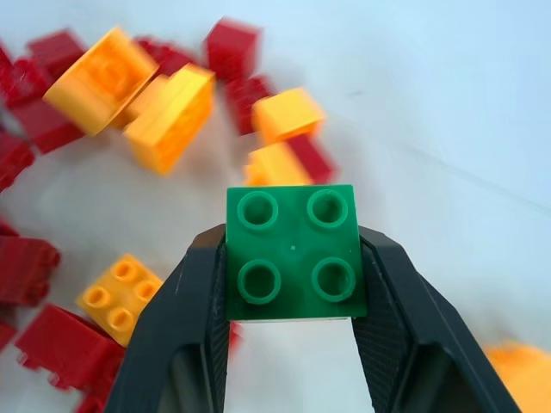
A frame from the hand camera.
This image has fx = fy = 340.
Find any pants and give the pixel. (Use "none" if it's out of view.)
none

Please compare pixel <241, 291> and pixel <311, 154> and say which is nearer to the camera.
Pixel <241, 291>

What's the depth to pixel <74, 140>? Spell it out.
Twenty-one centimetres

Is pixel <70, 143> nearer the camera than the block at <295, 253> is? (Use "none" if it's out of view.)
Nope

